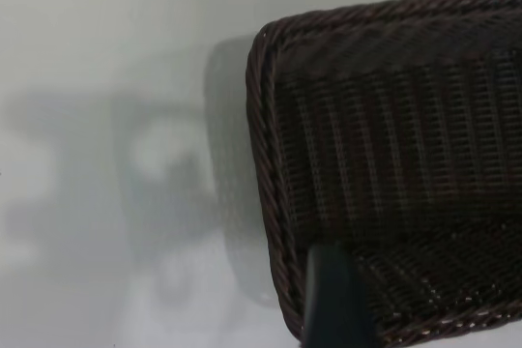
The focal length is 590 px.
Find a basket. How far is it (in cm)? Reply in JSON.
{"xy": [388, 165], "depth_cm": 44.0}
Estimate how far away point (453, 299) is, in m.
0.365
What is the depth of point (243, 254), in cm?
43.7
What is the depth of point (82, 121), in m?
0.419
